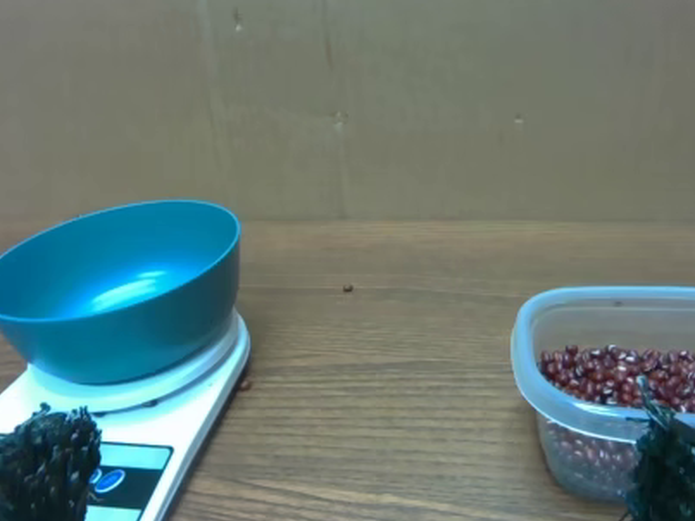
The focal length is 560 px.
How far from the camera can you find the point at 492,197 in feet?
1.96

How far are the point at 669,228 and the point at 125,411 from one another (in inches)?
20.43

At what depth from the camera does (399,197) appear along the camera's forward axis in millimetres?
622

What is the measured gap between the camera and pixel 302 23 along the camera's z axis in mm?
563

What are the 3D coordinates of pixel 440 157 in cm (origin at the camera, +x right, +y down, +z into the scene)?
(10.0, -11.0, 59.1)

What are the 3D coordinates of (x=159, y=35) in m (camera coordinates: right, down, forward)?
(-0.202, -0.243, 0.602)

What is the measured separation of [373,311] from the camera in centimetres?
46.9

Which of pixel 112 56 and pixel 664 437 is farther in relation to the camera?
pixel 112 56

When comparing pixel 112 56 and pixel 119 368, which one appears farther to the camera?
pixel 112 56

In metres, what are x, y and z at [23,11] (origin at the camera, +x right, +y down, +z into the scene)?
(-0.361, -0.278, 0.625)

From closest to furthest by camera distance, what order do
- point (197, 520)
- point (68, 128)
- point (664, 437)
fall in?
point (664, 437) → point (197, 520) → point (68, 128)

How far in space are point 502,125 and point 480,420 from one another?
328 mm

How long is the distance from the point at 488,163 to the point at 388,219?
129mm

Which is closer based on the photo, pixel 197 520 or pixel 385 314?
pixel 197 520

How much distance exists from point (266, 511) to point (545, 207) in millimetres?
425

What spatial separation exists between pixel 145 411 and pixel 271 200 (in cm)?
35.1

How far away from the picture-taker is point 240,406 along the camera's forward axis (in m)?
0.38

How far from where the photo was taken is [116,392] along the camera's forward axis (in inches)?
13.70

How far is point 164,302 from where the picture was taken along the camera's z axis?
1.065 ft

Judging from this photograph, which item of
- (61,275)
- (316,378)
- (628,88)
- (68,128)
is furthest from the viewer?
(68,128)

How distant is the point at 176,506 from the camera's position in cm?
31.6

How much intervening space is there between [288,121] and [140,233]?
0.23m

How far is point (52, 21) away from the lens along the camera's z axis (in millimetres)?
622
